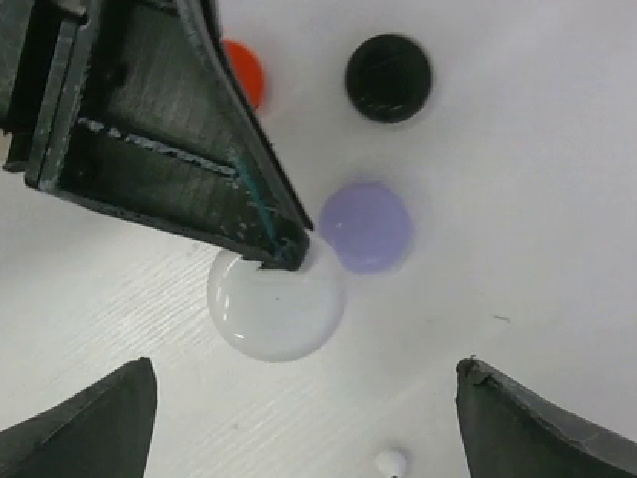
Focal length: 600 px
How wide does the hand have to open to take the black disc at (390, 71)? Report lengths in metres.
0.047

what is distance of the purple disc at (366, 223) to the camera
Report lengths in metres.
0.318

